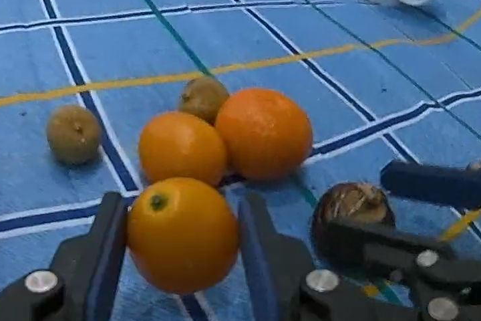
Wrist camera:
If the camera panned right, would the small brown fruit located at (73,130)'s distance from the centre of the view grow?
Answer:
yes
Imagine arms parked at each side of the frame. Which arm, left or right, would need to stretch more to reach the small brown fruit located at (73,130)?
Answer:
right
